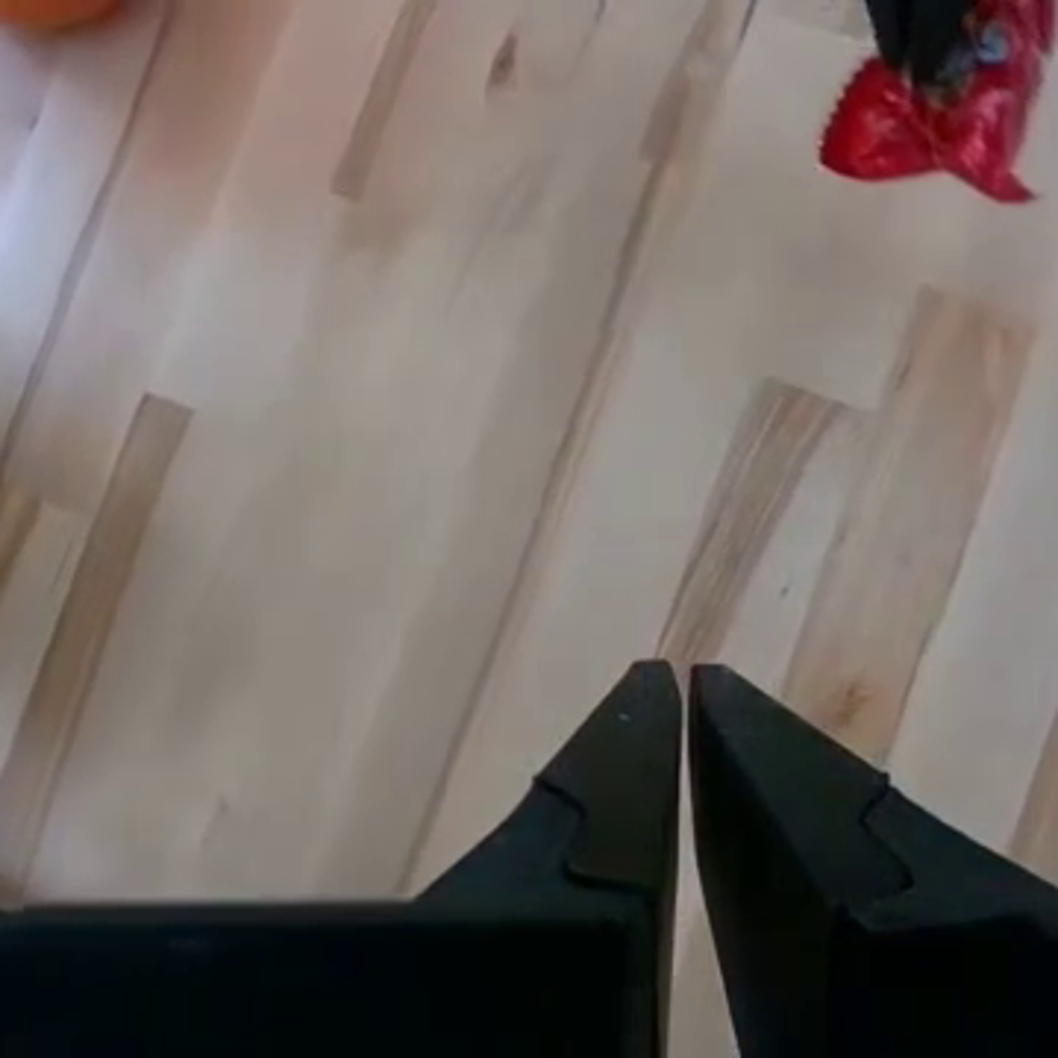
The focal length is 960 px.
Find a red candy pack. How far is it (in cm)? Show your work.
Position in the image: (912, 130)
Opposite edges: (854, 78), (1032, 102)
Size in the image = sqrt((1032 - 854)**2 + (102 - 78)**2) = 180 px
Real size ~ 4.7 cm
Distance from the camera = focal length * real size / size in the image = 960 * 4.7 / 180 = 25.1 cm
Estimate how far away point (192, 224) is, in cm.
37.1
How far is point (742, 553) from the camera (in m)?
0.332
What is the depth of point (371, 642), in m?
0.348
